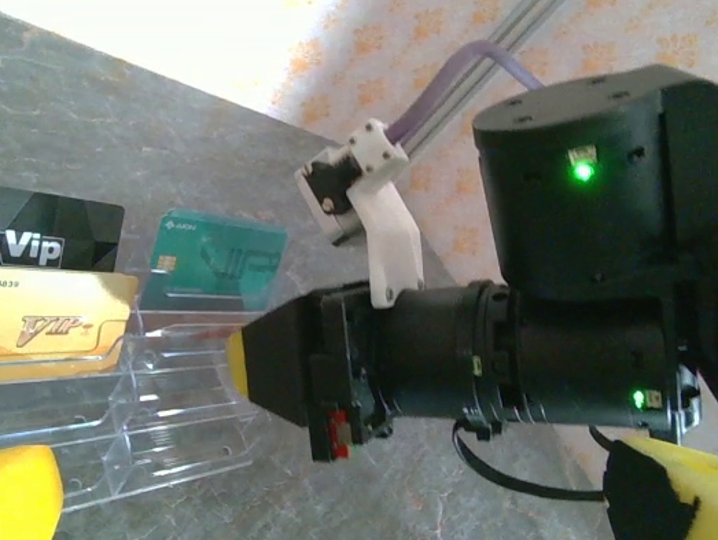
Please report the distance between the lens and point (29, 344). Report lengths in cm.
About 23.6 cm.
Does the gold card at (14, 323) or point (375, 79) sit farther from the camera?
Point (375, 79) is further.
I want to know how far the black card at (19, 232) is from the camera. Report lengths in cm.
Approximately 23.1 cm.
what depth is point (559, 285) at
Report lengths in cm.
Looks like 17.6 cm.
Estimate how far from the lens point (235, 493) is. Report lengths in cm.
Around 33.2 cm.
